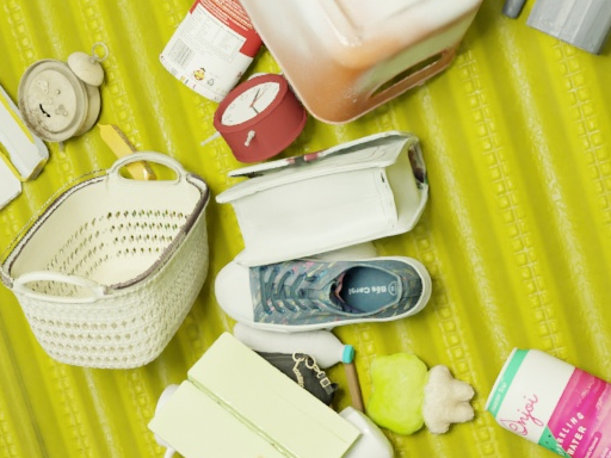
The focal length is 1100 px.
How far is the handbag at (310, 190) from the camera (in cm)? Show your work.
Endpoints: (217, 200), (421, 150)
True size ~ 21.9 cm
Size in the image = sqrt((421 - 217)**2 + (200 - 150)**2) = 210 px
Distance = focal length * true size / size in the image = 1100 * 21.9 / 210 = 114.7 cm
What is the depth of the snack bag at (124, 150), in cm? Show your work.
Endpoints: (101, 123), (147, 180)
True size ~ 8.5 cm
Size in the image = sqrt((147 - 101)**2 + (180 - 123)**2) = 73 px
Distance = focal length * true size / size in the image = 1100 * 8.5 / 73 = 128.1 cm
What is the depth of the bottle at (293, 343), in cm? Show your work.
Endpoints: (233, 328), (353, 356)
True size ~ 13.8 cm
Size in the image = sqrt((353 - 233)**2 + (356 - 328)**2) = 123 px
Distance = focal length * true size / size in the image = 1100 * 13.8 / 123 = 123.4 cm
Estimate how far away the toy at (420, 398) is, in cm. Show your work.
Endpoints: (366, 393), (474, 393)
True size ~ 11.8 cm
Size in the image = 474 - 366 = 108 px
Distance = focal length * true size / size in the image = 1100 * 11.8 / 108 = 120.2 cm
